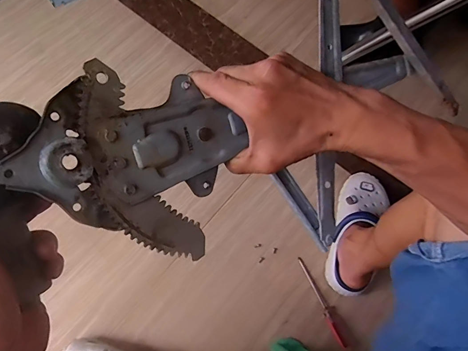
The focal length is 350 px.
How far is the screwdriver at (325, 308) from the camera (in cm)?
76.5
